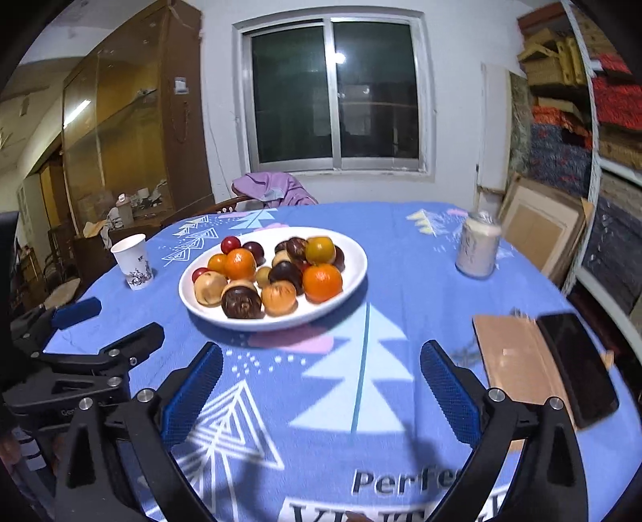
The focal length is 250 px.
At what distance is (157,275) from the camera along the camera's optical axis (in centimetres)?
39.2

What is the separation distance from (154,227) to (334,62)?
4.496 ft

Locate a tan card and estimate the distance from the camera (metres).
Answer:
[518, 361], 0.178 metres

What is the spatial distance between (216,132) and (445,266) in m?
1.50

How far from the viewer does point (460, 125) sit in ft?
3.53

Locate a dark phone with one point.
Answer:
[578,366]

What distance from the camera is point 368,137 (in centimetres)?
132.4

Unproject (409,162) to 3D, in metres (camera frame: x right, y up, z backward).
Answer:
(0.541, 0.691, -1.357)

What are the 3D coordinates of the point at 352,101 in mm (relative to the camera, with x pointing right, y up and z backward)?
(176, 1030, -1214)

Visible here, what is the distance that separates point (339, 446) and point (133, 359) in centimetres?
15.0

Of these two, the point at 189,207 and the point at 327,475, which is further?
the point at 189,207

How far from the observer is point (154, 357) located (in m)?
0.22

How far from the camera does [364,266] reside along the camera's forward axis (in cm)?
30.0

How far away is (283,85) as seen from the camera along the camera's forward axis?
3.962 feet

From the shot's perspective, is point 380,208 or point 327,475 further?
point 380,208

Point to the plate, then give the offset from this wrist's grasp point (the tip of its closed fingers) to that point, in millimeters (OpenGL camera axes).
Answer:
(281,323), offset (-40, -10, -99)

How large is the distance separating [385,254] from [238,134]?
135.4 cm

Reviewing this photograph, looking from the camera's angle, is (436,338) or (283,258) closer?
(436,338)

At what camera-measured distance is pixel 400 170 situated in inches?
53.98

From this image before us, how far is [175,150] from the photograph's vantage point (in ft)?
3.30
